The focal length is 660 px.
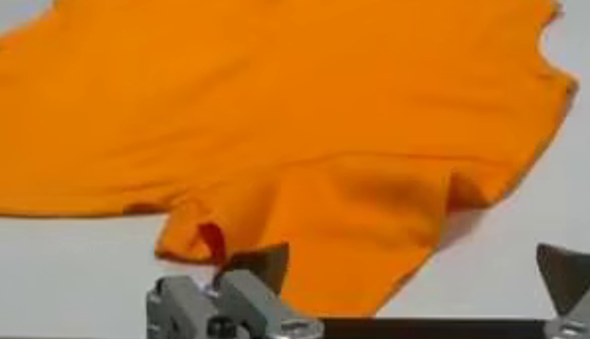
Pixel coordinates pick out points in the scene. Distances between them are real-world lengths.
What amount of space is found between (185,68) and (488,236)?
1.053 feet

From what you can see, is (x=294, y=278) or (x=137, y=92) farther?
(x=137, y=92)

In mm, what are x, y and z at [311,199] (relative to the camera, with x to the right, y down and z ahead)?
(10, 15, 354)

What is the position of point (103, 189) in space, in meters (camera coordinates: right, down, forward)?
(-0.112, 0.011, 0.411)

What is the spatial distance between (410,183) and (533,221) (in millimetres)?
65

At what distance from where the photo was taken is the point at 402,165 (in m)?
0.35

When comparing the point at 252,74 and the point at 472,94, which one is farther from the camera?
the point at 252,74

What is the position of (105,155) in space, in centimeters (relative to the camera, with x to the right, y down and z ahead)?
(-12.1, -1.0, 44.7)

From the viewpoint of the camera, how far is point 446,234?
1.064 ft

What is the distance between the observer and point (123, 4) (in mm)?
719

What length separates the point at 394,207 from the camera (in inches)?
13.21

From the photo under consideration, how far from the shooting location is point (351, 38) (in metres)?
0.55

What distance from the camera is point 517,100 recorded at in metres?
0.41

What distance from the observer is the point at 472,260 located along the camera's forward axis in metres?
0.31

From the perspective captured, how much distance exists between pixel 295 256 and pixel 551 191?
13.8cm

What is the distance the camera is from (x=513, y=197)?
33.9 centimetres

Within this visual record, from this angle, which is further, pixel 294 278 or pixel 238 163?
pixel 238 163

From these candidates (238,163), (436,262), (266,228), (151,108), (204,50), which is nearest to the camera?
(436,262)

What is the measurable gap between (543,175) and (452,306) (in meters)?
0.11

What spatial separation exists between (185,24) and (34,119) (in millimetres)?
189

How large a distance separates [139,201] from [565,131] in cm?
25.3

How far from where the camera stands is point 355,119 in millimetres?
428

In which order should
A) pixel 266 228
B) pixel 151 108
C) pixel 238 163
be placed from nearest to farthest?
pixel 266 228 → pixel 238 163 → pixel 151 108
